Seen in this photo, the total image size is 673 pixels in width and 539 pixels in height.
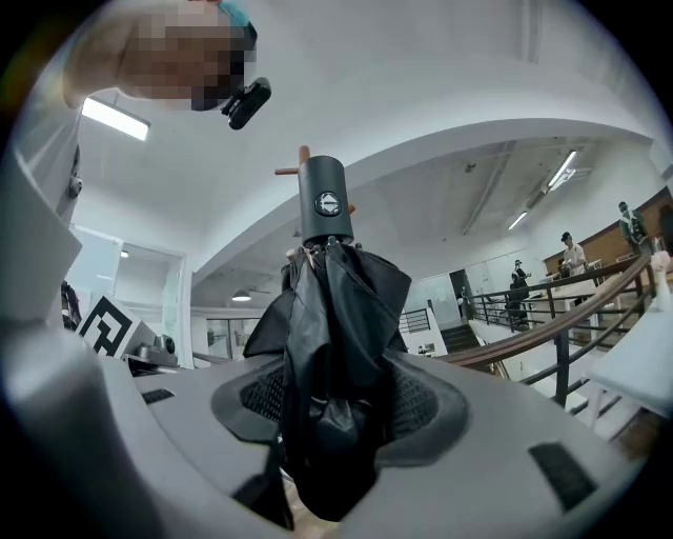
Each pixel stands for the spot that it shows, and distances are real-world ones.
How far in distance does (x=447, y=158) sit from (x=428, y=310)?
500.8 centimetres

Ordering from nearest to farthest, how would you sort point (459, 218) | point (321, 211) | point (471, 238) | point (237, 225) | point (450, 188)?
1. point (321, 211)
2. point (237, 225)
3. point (450, 188)
4. point (459, 218)
5. point (471, 238)

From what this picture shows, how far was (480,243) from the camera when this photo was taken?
4.454m

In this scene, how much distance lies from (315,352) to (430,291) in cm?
664.3

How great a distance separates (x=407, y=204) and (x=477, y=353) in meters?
3.506

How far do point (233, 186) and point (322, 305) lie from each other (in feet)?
7.105

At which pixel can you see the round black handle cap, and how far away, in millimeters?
(322,211), 105 millimeters

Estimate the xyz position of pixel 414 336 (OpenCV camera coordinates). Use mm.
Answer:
(2840, 2502, 5540)

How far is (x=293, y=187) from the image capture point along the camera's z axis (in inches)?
45.64

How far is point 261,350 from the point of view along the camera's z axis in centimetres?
8.6

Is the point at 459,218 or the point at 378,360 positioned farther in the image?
the point at 459,218

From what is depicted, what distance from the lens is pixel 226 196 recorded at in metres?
1.616

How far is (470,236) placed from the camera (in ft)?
15.020

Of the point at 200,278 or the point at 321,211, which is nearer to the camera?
the point at 321,211

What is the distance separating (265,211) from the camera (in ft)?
4.196

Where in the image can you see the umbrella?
(331, 337)

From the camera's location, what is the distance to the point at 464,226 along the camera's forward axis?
424.0cm

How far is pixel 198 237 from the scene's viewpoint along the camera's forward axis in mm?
1961

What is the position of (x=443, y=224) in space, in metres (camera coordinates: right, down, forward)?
(3.012, -1.360, 4.118)
